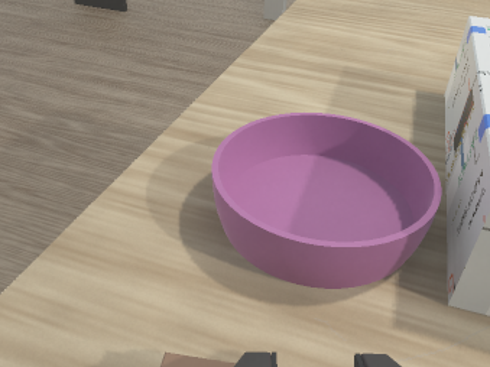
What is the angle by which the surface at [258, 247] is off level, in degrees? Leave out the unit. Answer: 83
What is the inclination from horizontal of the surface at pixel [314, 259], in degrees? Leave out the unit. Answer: 86
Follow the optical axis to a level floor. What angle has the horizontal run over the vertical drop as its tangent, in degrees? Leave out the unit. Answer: 53
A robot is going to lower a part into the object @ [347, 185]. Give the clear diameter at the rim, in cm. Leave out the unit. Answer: 8.8
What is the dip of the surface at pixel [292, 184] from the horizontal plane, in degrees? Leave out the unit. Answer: 0
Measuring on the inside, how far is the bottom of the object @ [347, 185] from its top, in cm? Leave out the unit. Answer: 2.2
